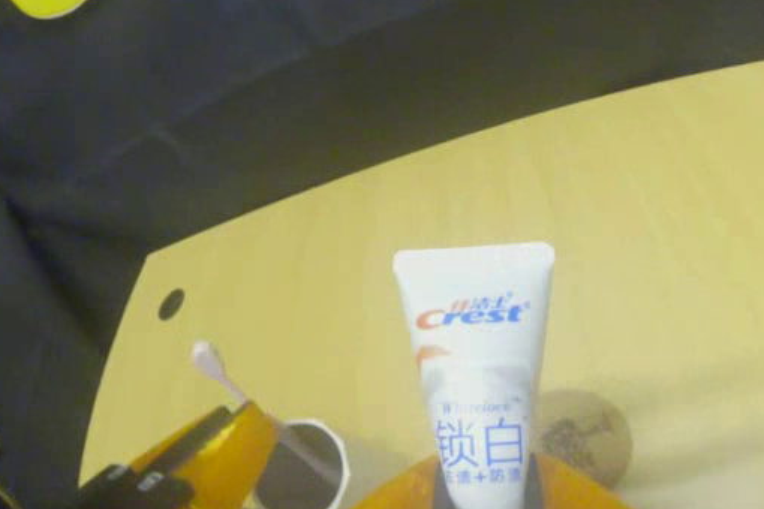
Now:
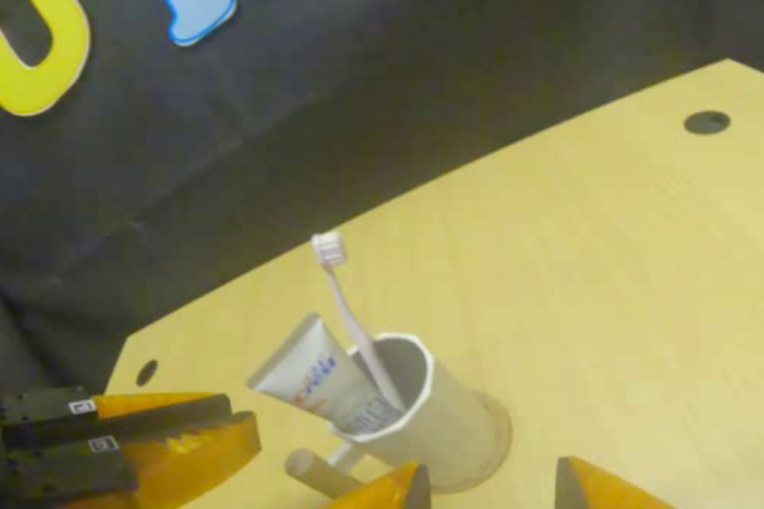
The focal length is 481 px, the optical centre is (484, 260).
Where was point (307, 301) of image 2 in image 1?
[370, 233]
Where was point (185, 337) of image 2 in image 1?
[218, 267]
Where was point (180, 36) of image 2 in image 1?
out of view
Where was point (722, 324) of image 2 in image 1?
out of view
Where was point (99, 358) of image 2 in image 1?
[114, 274]
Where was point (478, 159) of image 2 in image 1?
[576, 102]
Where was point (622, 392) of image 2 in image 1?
[741, 412]
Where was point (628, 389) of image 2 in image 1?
[747, 409]
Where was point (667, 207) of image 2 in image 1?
out of view
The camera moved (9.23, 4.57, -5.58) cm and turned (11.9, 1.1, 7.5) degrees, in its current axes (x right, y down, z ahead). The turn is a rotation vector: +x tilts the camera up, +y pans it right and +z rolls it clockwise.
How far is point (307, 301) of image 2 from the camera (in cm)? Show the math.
In image 1: (370, 233)
Lens distortion: too large to triangulate
Depth ≈ 56.2 cm
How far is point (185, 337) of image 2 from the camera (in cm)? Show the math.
In image 1: (218, 267)
Lens distortion: too large to triangulate
Depth ≈ 63.8 cm
